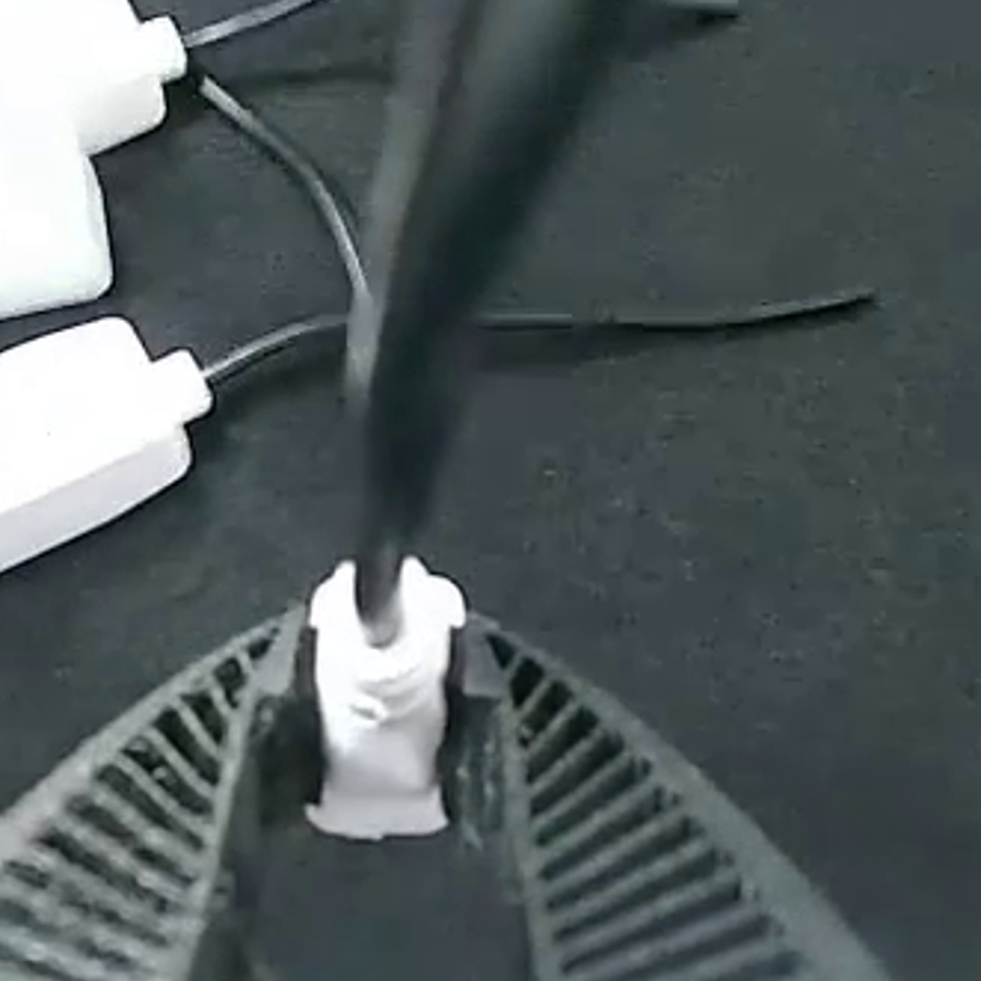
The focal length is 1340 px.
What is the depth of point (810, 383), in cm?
24.9
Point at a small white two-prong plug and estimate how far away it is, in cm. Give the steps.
Position in the image: (377, 718)
Edge pixels: (317, 698), (444, 700)
Apparent size = √((444 - 317)² + (700 - 698)²) = 127 px
True size ≈ 1.2 cm
Distance from the camera = focal length × true size / apparent size = 1340 × 1.2 / 127 = 12.7 cm
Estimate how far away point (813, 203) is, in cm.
27.1
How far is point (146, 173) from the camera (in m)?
0.275
